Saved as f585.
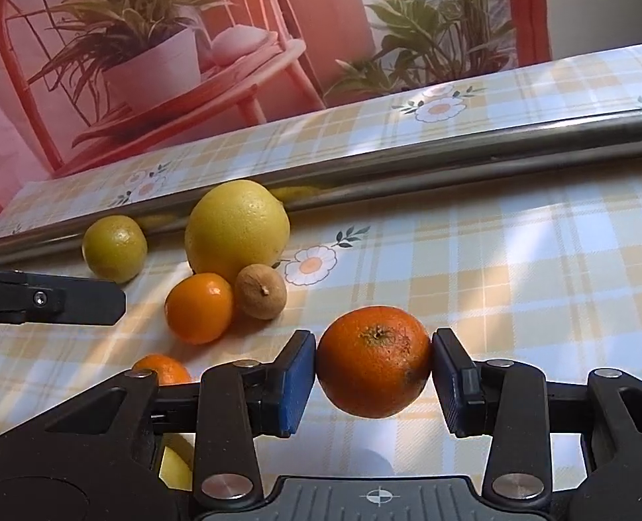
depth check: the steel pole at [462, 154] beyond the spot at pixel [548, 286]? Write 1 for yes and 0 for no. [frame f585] 1
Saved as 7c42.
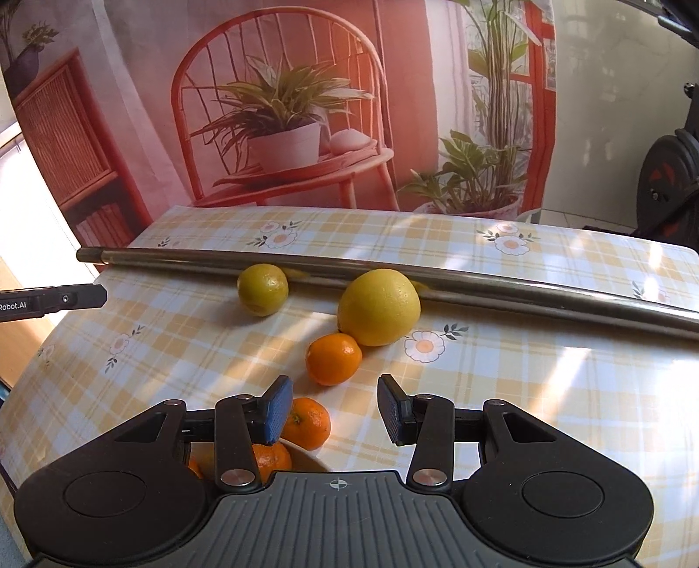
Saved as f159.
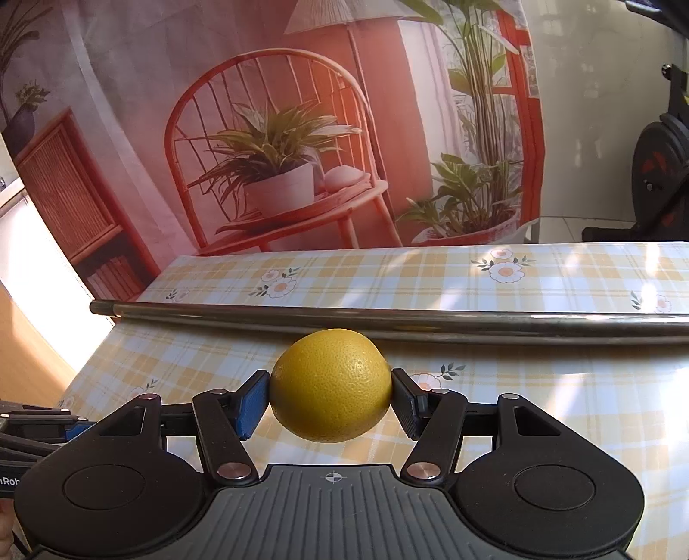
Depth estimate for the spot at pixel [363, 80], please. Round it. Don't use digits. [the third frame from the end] Seventy-seven centimetres
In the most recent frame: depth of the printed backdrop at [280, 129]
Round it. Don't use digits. Fifty-three centimetres
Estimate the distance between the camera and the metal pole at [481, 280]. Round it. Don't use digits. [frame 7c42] Twenty-four centimetres
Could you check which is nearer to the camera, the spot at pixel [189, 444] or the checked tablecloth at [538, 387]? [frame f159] The checked tablecloth at [538, 387]
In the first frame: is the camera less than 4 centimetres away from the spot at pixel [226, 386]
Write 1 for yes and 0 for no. 0
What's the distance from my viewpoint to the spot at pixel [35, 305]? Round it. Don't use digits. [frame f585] Fifteen centimetres
